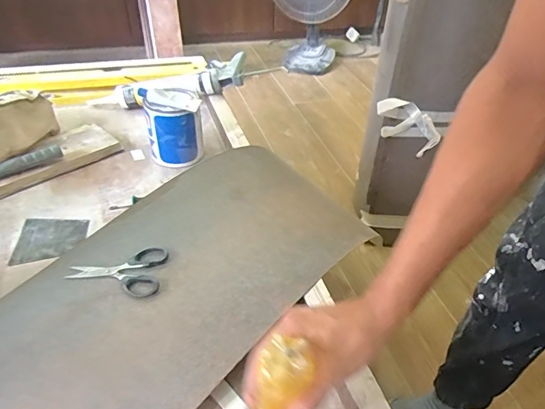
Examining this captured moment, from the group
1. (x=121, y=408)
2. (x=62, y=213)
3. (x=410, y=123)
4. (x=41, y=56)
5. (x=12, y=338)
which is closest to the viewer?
(x=121, y=408)

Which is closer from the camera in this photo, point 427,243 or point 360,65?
point 427,243

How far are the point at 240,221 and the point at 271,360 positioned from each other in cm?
32.5

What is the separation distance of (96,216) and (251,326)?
339mm

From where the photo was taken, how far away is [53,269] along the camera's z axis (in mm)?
577

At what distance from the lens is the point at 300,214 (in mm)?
698

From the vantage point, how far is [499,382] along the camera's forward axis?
69.8 cm

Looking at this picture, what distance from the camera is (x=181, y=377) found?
1.575 feet

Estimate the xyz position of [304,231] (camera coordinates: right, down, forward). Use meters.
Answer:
(0.051, 0.042, 0.657)

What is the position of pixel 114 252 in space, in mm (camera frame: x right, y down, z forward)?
(-208, 64, 585)

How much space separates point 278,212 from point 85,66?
0.611 meters

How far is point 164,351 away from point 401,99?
70.9cm

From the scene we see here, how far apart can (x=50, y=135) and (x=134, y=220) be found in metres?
0.323

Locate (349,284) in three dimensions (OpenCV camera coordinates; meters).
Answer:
(0.193, 0.198, 1.042)

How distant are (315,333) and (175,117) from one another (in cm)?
51.6

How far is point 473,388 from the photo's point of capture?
2.249 ft

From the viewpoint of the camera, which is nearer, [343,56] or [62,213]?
[62,213]

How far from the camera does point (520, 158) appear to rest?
339 mm

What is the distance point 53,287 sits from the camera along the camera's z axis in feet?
1.827

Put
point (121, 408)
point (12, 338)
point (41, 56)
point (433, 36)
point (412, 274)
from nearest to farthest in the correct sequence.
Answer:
point (412, 274) < point (121, 408) < point (12, 338) < point (433, 36) < point (41, 56)

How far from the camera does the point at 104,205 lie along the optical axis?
2.369ft

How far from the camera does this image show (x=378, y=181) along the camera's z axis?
1045 millimetres

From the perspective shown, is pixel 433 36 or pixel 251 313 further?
pixel 433 36
